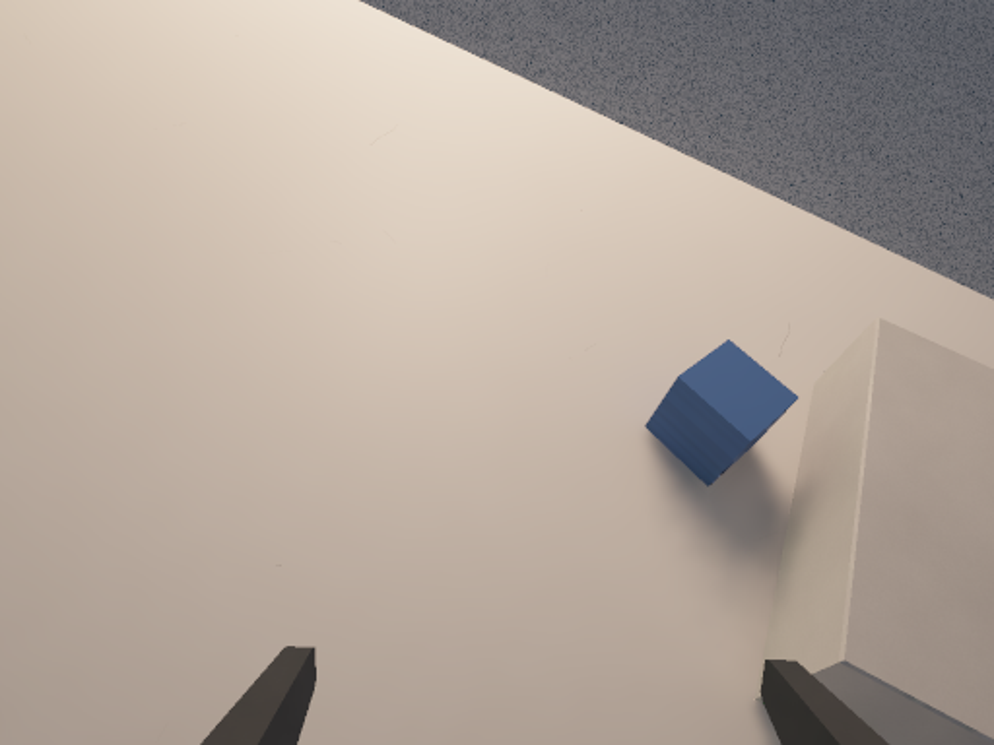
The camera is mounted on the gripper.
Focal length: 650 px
Could you work out how far sideways the hand has to go to line up with the cube at column 719, row 410, in inches?
right by 2.6 inches
Can you confirm the jaws are lined up with point column 292, row 555 to within 2 inches?
no
Is point column 872, row 511 less than 7 inches from the gripper's fingertips?
yes
What is the distance that the fingertips are from point column 534, row 639, in inches?
roughly 3.3 inches
Please estimate how far the cube at column 719, row 410 lies ahead of the gripper tips along its pointing axis. Measure in inches.
roughly 4.4 inches
